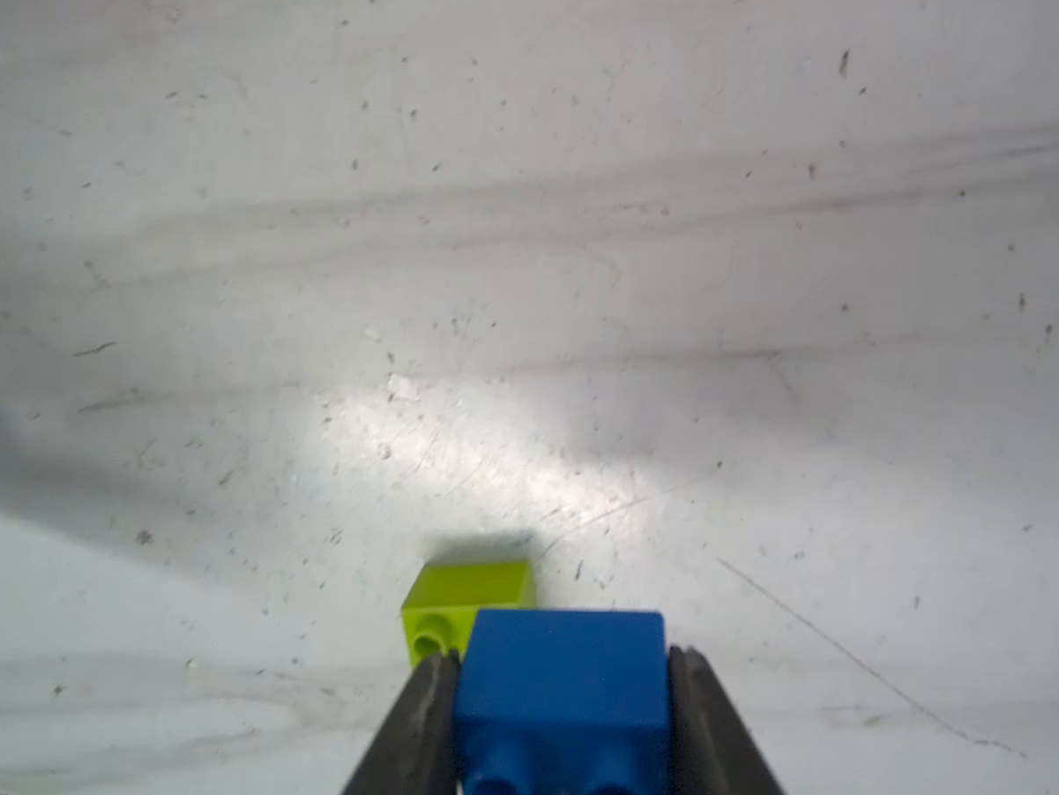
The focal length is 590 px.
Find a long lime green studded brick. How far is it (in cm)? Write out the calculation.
Location: (452, 591)
Edges: (402, 618), (534, 592)
Apparent size = √((534 - 402)² + (618 - 592)²) = 135 px
Actual size ≈ 3.4 cm
Distance from the camera = focal length × actual size / apparent size = 590 × 3.4 / 135 = 14.9 cm
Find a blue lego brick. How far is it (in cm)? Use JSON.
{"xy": [563, 676], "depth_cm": 8.5}
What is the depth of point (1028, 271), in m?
0.137
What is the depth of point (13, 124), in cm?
15.5
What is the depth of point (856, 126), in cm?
13.4
